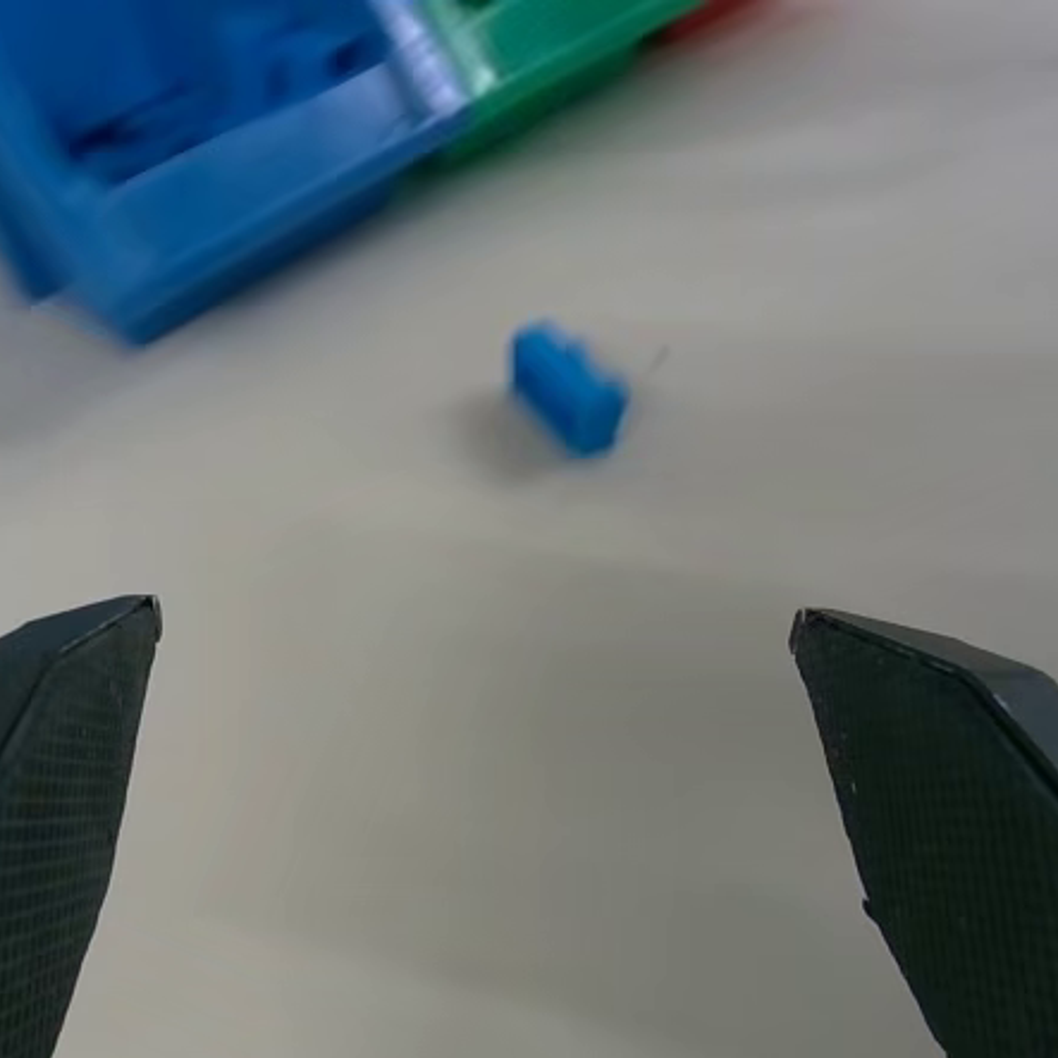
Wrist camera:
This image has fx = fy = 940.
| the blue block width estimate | 2 centimetres |
